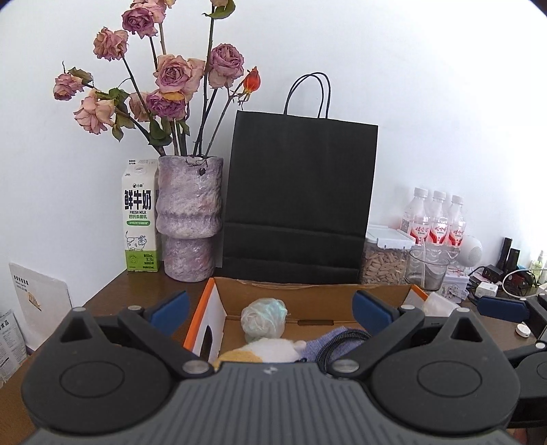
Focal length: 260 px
1. Checking: how far is the surface at (296, 309) from my camera right now (cm)?
Roughly 37.5 cm
2. In the actual world, the surface at (413, 266) is how far from the surface at (156, 343) (cm)?
Roughly 49.0 cm
3. Could you check which is nearer to the camera, the surface at (457, 164) or the surface at (176, 358)?
The surface at (176, 358)
4. From this vantage point, how far off is the surface at (156, 343) (cm)?
Roughly 6.7 cm
5. If I'm looking through this camera, how far away is the surface at (413, 266) (cm)?
Roughly 44.2 cm
6. How far does the camera sit from the surface at (259, 290) (cm)?
Roughly 36.4 cm
7. Tell me if the surface at (393, 200) is nearer to the camera than 100 cm.
Yep
